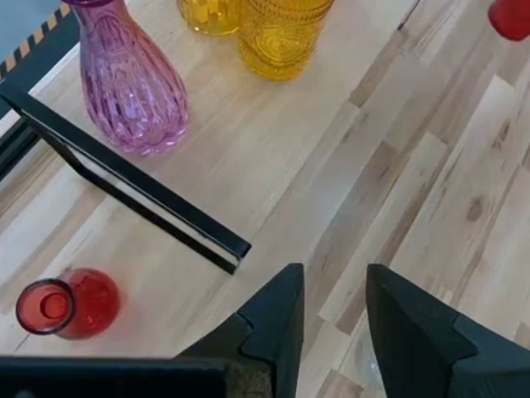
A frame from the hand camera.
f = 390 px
Measured along the approach axis, the fingertips are short of the ribbed pink vase at 134,84 by 0.150 meters.
The fingertips would draw even with the yellow vase at 281,17 after a forward move of 0.190 meters.
The depth of the red vase at 66,305 is 0.314 meters.
The vertical component of the ribbed pink vase at 134,84's offset from the gripper axis, in the wrist image, is 0.048 meters up.
